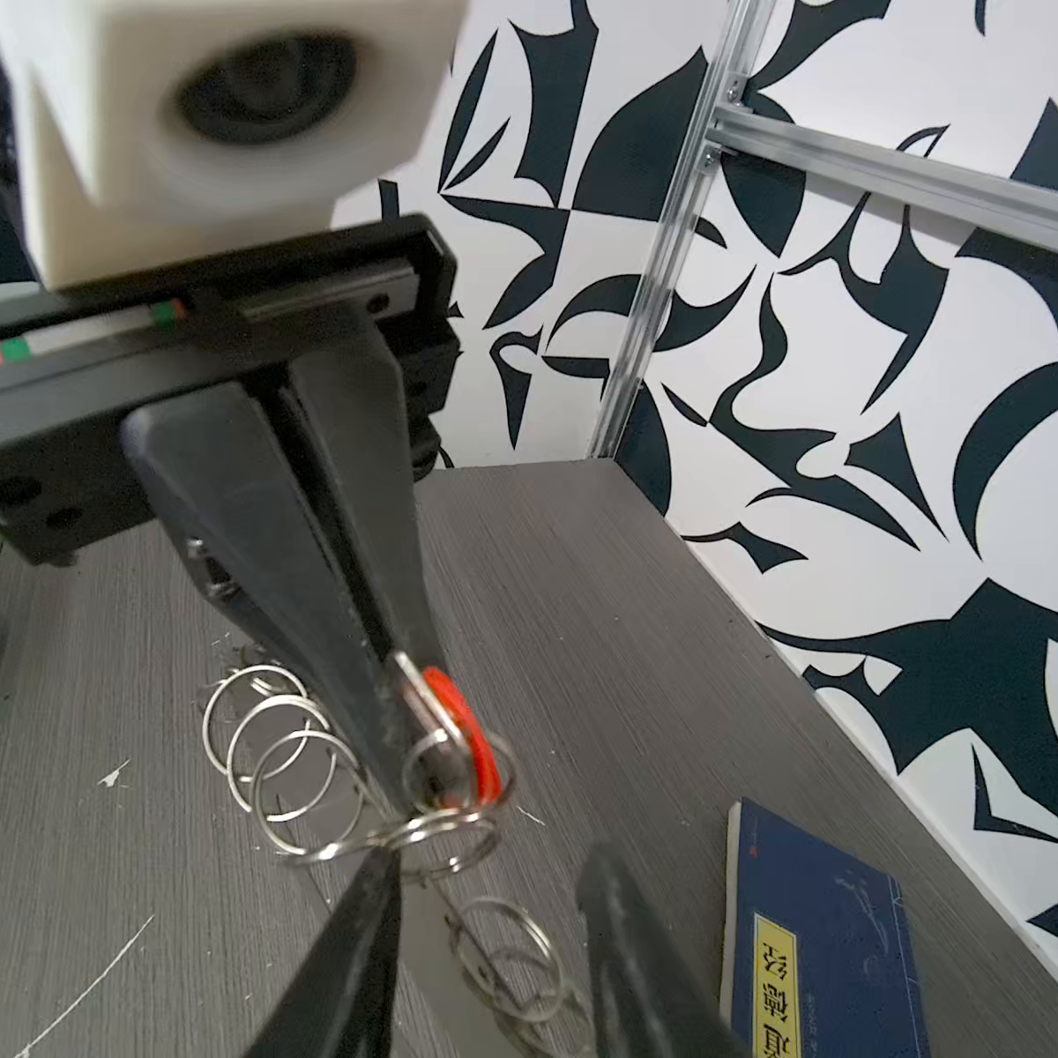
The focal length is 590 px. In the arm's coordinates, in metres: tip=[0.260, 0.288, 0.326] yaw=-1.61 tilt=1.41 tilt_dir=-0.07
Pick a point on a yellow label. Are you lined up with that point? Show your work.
Yellow label: pixel (773, 942)
Going straight down, the gripper lands: below the picture
Error right in the picture ≈ 0.249 m
Error up in the picture ≈ 0.122 m
Picture right, in the arm's axes = (cos(yaw), sin(yaw)) = (cos(-1.61), sin(-1.61)) = (-0.039, -0.999)
Picture up, in the arm's axes = (-sin(yaw), cos(yaw)) = (0.999, -0.039)
Move = error right × picture right + error up × picture up = 0.249 × (-0.039, -0.999) + 0.122 × (0.999, -0.039) = (0.112, -0.254) m
Goal = tip + move = (0.260, 0.288) + (0.112, -0.254) = (0.372, 0.034) m
Distance to move = √(0.112² + (-0.254)²) = 0.278 m
Lined up (within 0.02 m)? 0.278 ≥ 0.02, so no
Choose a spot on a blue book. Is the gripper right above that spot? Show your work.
Blue book: pixel (820, 975)
Going straight down, the gripper lands: below the picture
Error right in the picture ≈ 0.277 m
Error up in the picture ≈ 0.106 m
Picture right, in the arm's axes = (cos(yaw), sin(yaw)) = (cos(-1.61), sin(-1.61)) = (-0.039, -0.999)
Picture up, in the arm's axes = (-sin(yaw), cos(yaw)) = (0.999, -0.039)
Move = error right × picture right + error up × picture up = 0.277 × (-0.039, -0.999) + 0.106 × (0.999, -0.039) = (0.095, -0.281) m
Goal = tip + move = (0.260, 0.288) + (0.095, -0.281) = (0.355, 0.007) m
Distance to move = √(0.095² + (-0.281)²) = 0.297 m
Lined up (within 0.02 m)? 0.297 ≥ 0.02, so no
